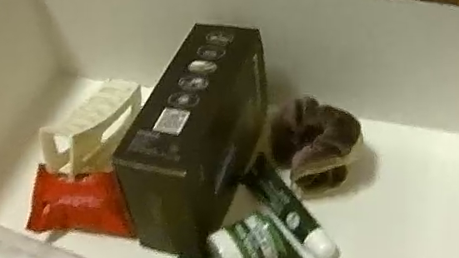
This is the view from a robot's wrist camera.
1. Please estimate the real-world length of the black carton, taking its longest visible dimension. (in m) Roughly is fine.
0.14 metres
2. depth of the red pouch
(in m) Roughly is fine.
0.37 metres
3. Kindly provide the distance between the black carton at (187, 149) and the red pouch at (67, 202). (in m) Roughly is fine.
0.10 metres
